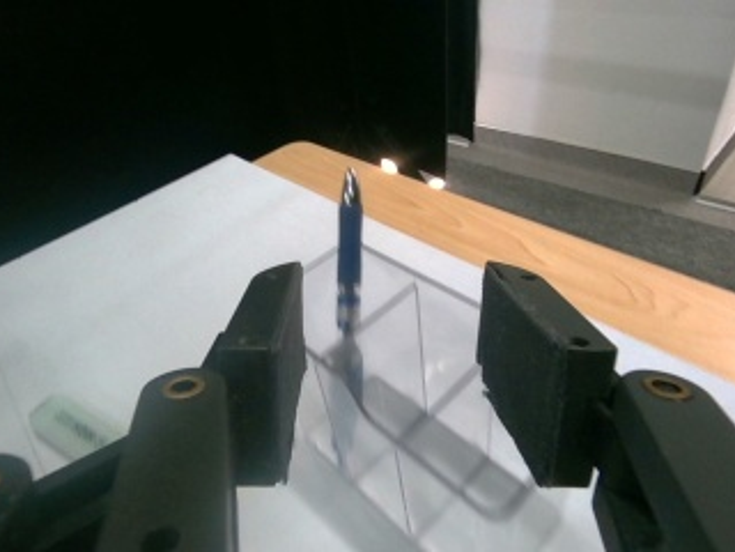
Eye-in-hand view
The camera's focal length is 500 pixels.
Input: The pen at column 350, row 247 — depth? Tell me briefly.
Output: About 0.229 m from the camera.
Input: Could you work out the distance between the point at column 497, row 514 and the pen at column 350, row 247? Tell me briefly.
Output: approx 0.124 m
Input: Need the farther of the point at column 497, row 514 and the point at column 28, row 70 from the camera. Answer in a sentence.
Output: That would be the point at column 28, row 70.
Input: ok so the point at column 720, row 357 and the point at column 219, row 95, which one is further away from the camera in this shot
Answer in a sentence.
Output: I think the point at column 219, row 95.
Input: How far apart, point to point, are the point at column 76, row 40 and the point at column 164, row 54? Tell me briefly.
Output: Roughly 0.182 m in a straight line.
